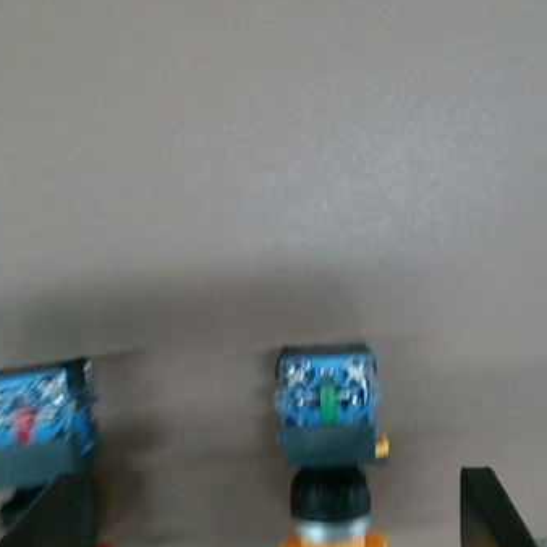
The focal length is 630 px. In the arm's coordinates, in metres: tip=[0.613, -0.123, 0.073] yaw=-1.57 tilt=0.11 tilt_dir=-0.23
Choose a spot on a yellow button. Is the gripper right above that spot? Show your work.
Yellow button: at (330, 470)
Going straight down, the gripper lands at: (282, 418)
Gap right in the image ≈ 0.017 m
Gap up in the image ≈ -0.019 m
Image right, in the arm's axes = (cos(yaw), sin(yaw)) = (cos(-1.57), sin(-1.57)) = (0.001, -1.000)
Image up, in the arm's axes = (-sin(yaw), cos(yaw)) = (1.000, 0.001)
Move = gap right × image right + gap up × image up = 0.017 × (0.001, -1.000) + (-0.019) × (1.000, 0.001) = (-0.019, -0.017) m
Target = tip + move = (0.613, -0.123) + (-0.019, -0.017) = (0.594, -0.140) m
Length of the move = √((-0.019)² + (-0.017)²) = 0.025 m
Lined up (within 0.02 m)? 0.025 ≥ 0.02, so no
